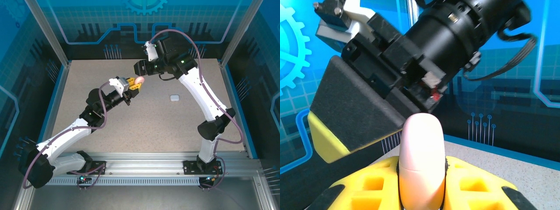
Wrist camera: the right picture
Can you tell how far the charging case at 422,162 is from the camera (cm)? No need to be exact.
Around 7 cm.

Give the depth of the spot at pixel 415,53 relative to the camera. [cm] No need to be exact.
I'd say 10 cm.

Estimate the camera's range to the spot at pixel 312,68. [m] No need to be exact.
About 0.50 m.

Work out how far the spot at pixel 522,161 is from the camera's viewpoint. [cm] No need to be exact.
It's about 63 cm away.

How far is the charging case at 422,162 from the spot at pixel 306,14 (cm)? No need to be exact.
approx 59 cm

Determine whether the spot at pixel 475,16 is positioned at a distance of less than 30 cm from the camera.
yes

